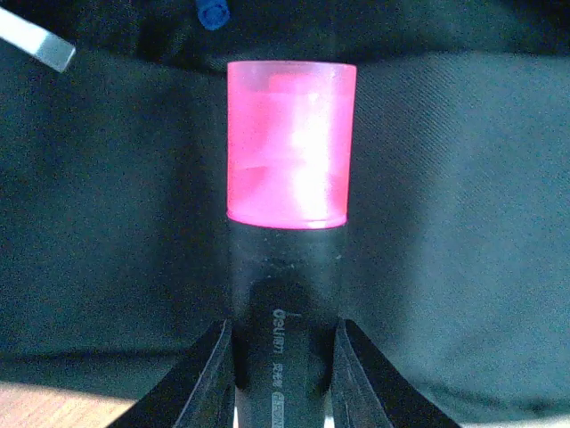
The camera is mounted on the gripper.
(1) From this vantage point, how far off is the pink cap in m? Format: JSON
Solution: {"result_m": 0.074}
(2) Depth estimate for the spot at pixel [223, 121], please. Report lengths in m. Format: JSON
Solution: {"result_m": 0.129}
